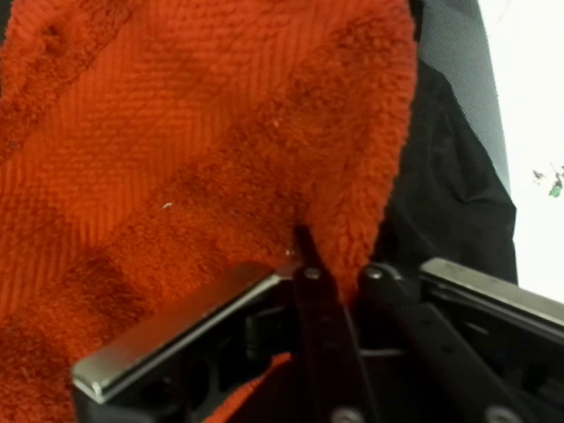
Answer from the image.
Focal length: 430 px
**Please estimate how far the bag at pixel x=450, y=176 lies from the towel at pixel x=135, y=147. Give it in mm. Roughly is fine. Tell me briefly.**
Estimated: 176 millimeters.

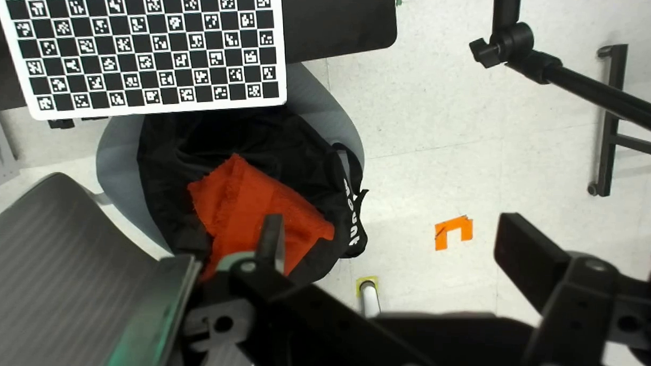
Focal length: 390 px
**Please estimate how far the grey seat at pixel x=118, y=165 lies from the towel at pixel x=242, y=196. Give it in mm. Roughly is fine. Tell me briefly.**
Estimated: 331 millimeters.

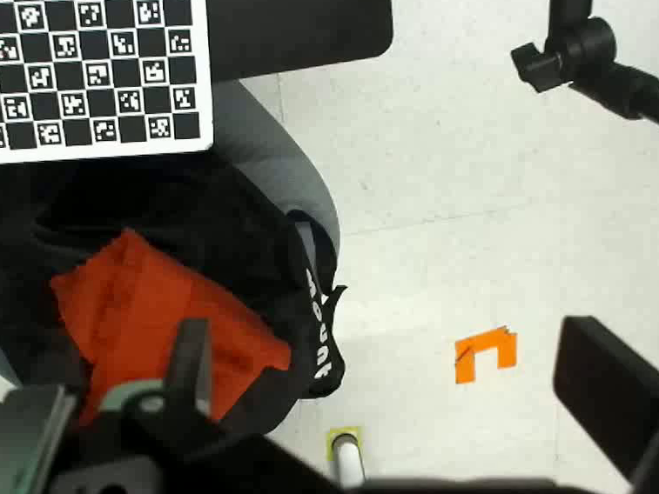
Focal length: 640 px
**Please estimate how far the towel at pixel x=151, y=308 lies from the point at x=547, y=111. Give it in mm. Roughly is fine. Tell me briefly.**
Estimated: 1112 millimeters.

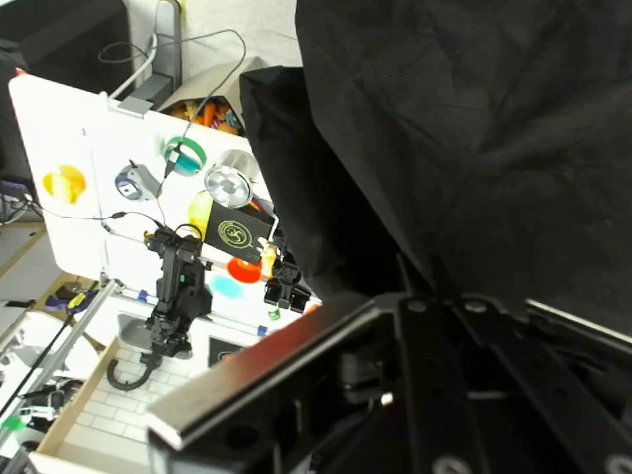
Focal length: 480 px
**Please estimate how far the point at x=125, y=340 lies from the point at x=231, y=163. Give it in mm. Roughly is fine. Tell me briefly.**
Estimated: 720 millimeters.

